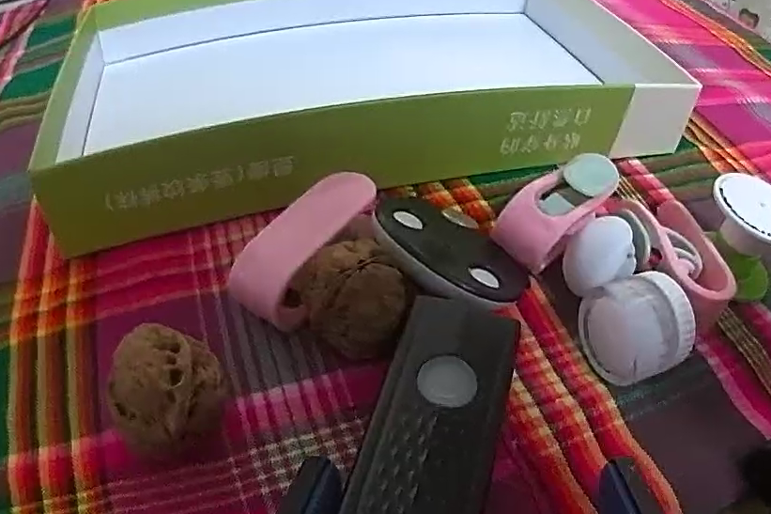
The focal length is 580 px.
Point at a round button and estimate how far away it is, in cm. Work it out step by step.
Location: (446, 381)
Edges: (417, 381), (477, 381)
Apparent span = 477 - 417 = 60 px
Physical span ≈ 1.2 cm
Distance from the camera = focal length · physical span / apparent span = 580 · 1.2 / 60 = 11.6 cm
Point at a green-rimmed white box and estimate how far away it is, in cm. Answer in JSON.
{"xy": [200, 101], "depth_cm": 21.0}
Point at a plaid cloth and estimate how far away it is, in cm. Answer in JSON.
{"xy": [12, 487], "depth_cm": 10.7}
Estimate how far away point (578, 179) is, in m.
0.17
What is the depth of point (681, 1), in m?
0.40
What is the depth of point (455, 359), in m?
0.12
